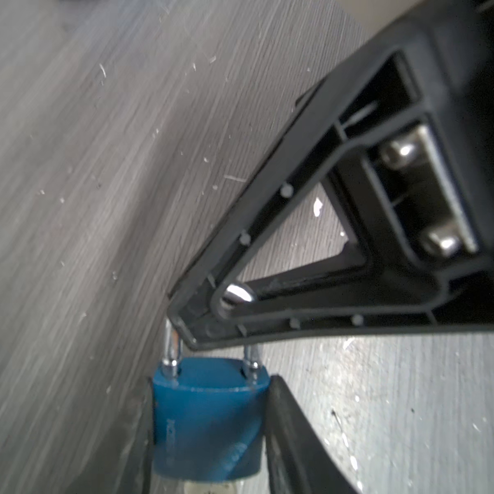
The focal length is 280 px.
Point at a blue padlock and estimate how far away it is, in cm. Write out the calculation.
Pixel: (209, 393)
Opposite edges: (153, 398), (264, 410)
Span in the image = √((264 - 153)² + (410 - 398)²) = 112 px
True span ≈ 3.4 cm
Distance from the camera = focal length · true span / span in the image = 280 · 3.4 / 112 = 8.5 cm
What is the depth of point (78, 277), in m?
0.158
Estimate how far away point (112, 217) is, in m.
0.173
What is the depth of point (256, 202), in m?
0.068
